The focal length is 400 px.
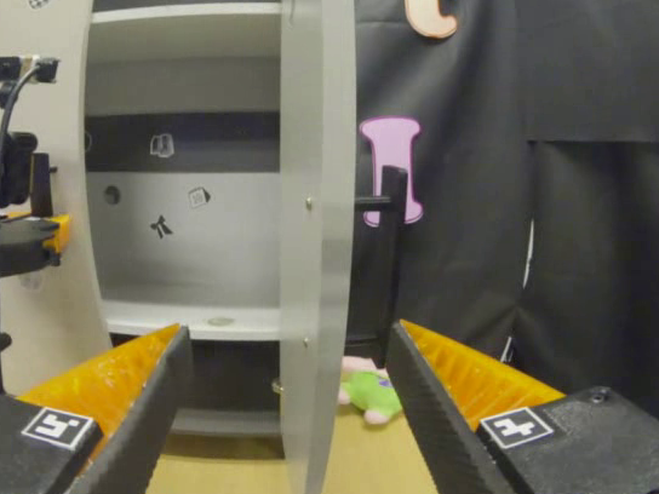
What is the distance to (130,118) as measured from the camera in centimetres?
63.9

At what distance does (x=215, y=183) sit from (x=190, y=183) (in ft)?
0.152

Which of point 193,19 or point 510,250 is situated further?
point 510,250

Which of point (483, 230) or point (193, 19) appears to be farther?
point (483, 230)

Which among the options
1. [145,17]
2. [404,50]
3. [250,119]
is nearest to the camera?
[145,17]

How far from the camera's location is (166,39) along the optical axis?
18.33 inches

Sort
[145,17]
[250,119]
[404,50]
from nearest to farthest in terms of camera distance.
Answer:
[145,17] → [250,119] → [404,50]

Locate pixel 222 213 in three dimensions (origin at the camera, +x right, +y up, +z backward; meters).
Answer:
(-0.203, 0.072, -0.740)

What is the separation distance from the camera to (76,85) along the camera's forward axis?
372mm

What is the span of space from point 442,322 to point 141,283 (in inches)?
39.38

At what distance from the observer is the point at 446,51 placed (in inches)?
41.75

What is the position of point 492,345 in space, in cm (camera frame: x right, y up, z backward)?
(63.9, -43.7, -141.9)

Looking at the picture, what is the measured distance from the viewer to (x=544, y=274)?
4.072ft

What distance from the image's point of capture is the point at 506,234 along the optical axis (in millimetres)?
1280

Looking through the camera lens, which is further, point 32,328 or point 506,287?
point 506,287

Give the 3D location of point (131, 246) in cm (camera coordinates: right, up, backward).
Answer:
(-38.5, -0.4, -71.5)

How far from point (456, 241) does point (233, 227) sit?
0.776 m

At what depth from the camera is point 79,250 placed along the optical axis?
17.24 inches

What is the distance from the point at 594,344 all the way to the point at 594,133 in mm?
730

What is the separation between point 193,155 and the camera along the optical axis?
0.692 meters

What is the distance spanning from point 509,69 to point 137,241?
1247 millimetres

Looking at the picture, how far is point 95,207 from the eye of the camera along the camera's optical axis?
0.677 meters

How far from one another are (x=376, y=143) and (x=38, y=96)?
2.957 feet
